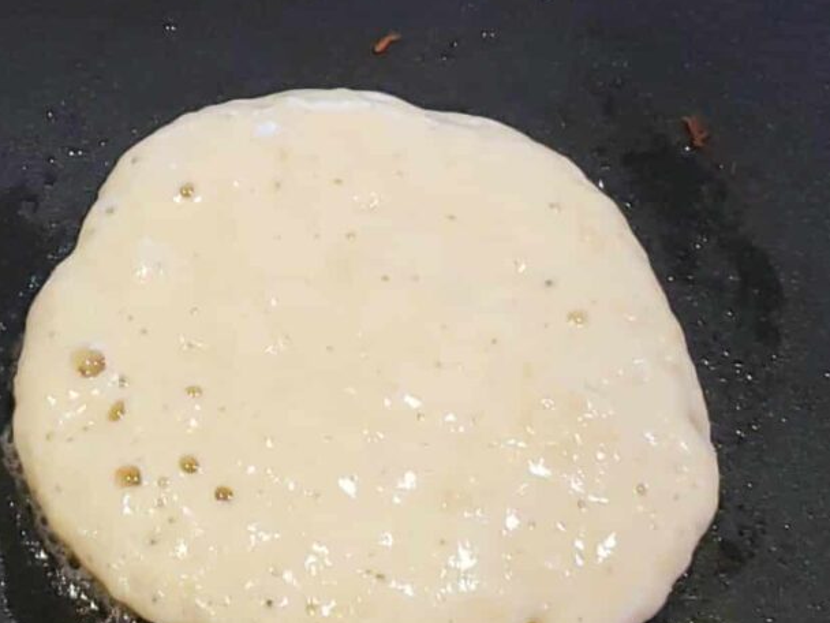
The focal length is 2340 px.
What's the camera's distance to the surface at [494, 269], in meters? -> about 0.469 m
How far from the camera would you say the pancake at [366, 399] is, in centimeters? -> about 45.6 cm
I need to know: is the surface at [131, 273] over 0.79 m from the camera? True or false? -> false
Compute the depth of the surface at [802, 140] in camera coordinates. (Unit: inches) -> about 19.2 in
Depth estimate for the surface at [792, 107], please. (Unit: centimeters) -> about 49.2 cm
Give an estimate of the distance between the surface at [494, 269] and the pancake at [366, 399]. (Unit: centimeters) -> about 3.9 cm
